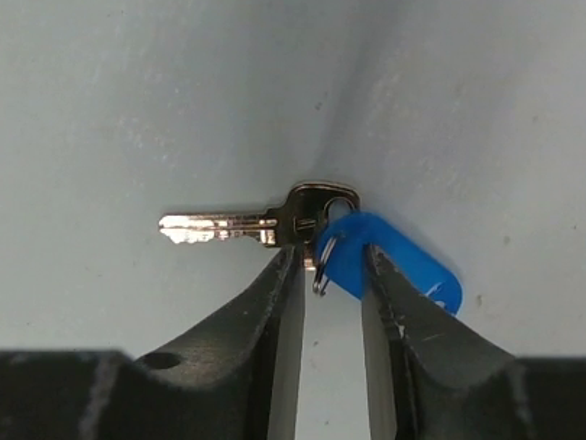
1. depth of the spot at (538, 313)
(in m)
About 0.171 m
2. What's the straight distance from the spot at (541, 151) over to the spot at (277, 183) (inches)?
About 2.9 in
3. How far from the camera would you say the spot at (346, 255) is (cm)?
About 15.4 cm
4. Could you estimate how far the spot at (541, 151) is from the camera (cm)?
About 14.9 cm
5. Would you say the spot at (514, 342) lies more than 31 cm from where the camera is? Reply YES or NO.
NO
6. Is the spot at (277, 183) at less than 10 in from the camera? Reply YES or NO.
YES
